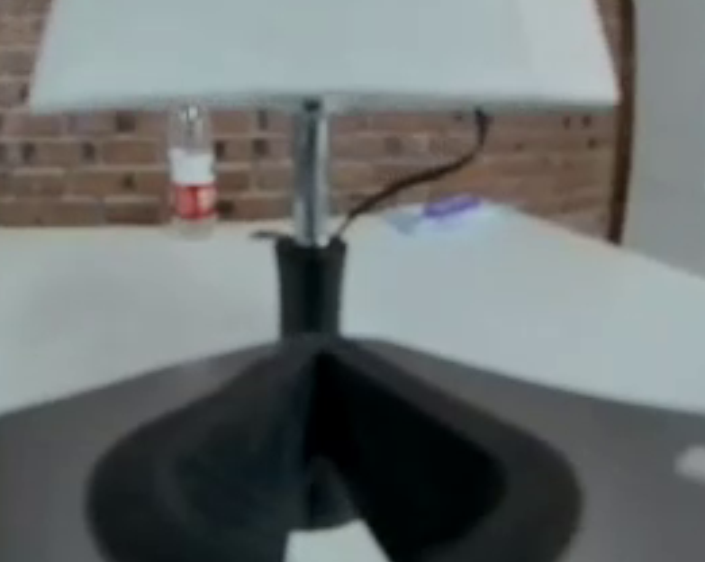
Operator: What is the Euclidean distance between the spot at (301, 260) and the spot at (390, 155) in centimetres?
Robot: 71.6 centimeters or so.
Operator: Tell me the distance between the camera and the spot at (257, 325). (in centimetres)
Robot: Somewhere near 39.6 centimeters.
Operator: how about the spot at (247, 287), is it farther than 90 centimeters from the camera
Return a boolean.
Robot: false
